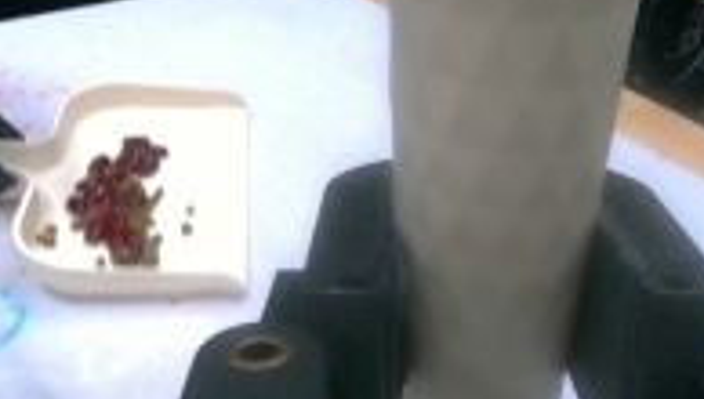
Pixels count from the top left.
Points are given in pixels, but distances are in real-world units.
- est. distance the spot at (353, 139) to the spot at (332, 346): 41.3 centimetres
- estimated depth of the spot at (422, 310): 9.2 centimetres
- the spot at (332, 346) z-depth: 7.9 centimetres
